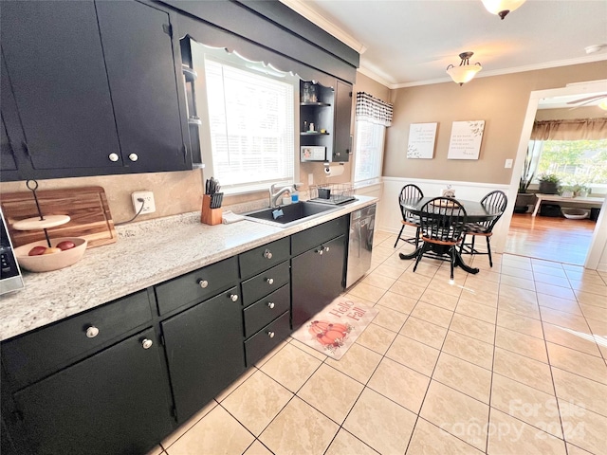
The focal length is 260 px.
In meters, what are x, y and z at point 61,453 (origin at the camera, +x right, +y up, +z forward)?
(-0.84, -0.79, 0.91)

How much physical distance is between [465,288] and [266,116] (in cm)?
264

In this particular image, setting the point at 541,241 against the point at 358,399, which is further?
the point at 541,241

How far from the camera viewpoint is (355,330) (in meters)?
2.09

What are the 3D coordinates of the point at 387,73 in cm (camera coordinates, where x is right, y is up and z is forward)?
(115, 212, 358)

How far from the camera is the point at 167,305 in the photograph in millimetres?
1123

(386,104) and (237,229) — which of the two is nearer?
(237,229)

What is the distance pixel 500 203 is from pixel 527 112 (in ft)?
3.78

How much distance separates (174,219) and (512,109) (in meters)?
4.14

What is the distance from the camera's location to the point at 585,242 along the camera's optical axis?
169 inches

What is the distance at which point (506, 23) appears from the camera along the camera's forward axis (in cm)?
215

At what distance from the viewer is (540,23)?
2.12 metres

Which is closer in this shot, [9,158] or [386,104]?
[9,158]

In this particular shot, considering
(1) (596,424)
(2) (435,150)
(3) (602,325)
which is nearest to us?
(1) (596,424)

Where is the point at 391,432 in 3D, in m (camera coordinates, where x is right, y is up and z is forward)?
(0.45, -1.06, 1.34)

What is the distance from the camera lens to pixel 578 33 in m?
2.29

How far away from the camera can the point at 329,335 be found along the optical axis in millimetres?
2037

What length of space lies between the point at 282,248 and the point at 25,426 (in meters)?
1.22

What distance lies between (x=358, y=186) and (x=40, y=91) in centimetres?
339

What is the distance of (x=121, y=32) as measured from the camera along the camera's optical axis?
1.08 m

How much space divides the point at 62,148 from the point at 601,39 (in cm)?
418

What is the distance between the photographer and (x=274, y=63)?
1764 mm

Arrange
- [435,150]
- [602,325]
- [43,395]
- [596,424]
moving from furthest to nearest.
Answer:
[435,150]
[602,325]
[596,424]
[43,395]
